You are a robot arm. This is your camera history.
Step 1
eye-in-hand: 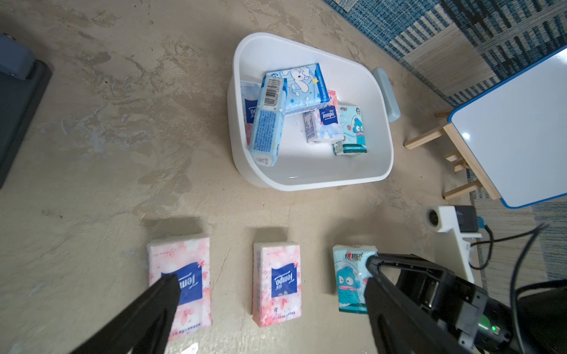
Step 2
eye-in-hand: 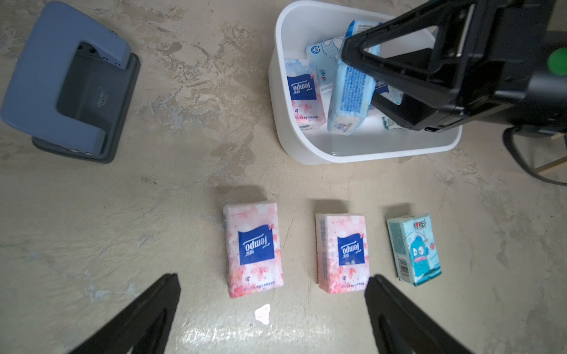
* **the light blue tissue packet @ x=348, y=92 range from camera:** 6.7 in.
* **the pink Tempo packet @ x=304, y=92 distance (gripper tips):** 7.4 in.
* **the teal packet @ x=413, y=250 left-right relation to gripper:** Right.
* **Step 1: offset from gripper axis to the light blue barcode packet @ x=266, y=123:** Left: 0.3 in / up: 1.7 in.
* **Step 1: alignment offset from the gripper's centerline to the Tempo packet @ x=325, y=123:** Right: 2.9 in / up: 0.7 in.
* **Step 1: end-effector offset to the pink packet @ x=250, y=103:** Left: 1.1 in / up: 2.0 in / forward: 6.8 in.
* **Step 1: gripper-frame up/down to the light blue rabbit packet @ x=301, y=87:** Up: 2.5 in.
